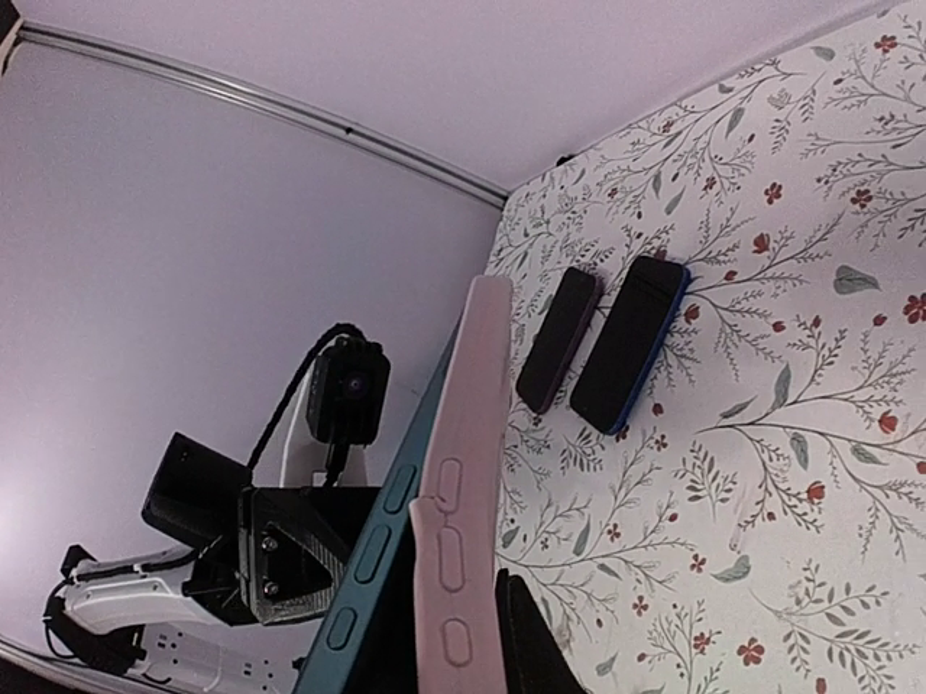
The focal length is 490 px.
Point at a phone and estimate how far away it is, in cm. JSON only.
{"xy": [622, 357], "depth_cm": 38.3}
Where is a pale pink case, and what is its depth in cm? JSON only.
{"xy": [457, 642], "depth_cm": 5.9}
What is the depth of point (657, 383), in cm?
34.8
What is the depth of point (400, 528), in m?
0.077
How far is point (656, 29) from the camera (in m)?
0.360
